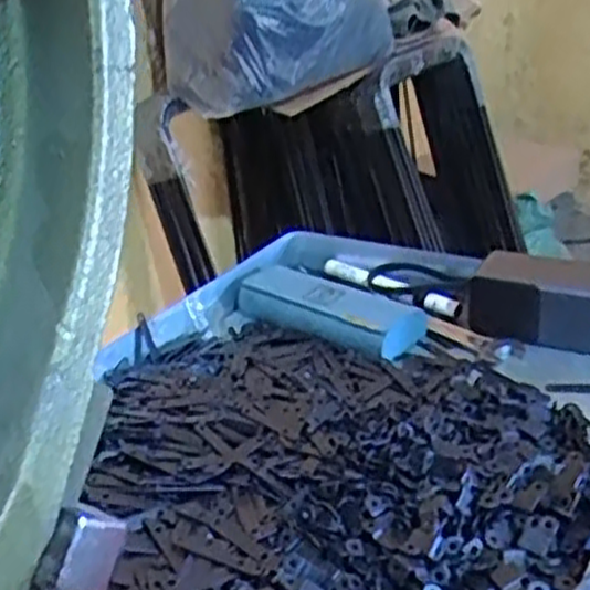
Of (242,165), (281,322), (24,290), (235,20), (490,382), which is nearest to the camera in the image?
(24,290)

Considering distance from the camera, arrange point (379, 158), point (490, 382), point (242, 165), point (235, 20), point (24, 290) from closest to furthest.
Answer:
point (24, 290) → point (490, 382) → point (235, 20) → point (379, 158) → point (242, 165)

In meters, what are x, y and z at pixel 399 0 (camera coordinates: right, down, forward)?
(0.182, -0.517, 1.550)

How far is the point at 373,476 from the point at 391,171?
1.179 metres

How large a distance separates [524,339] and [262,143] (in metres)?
1.092

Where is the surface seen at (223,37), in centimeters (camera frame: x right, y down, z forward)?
(-11.1, -39.9, 134.3)

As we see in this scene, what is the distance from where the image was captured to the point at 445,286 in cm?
71.2

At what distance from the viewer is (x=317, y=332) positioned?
68.6cm

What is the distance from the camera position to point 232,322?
0.734m

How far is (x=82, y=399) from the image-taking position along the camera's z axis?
216mm

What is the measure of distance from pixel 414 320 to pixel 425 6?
1.039 m

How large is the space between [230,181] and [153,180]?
323 millimetres

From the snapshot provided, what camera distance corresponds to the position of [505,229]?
183.4 cm

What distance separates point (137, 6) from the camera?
1569 millimetres

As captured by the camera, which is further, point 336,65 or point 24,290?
point 336,65

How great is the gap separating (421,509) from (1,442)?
1.000 feet

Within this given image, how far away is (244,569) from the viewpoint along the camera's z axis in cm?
44.1

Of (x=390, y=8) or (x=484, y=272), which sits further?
(x=390, y=8)

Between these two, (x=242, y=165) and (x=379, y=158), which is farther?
(x=242, y=165)

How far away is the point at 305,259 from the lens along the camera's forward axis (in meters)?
0.833

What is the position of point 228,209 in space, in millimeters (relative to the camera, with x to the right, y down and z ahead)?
(-147, -187, 1889)

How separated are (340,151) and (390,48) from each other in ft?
0.674

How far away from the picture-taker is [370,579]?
43.7cm
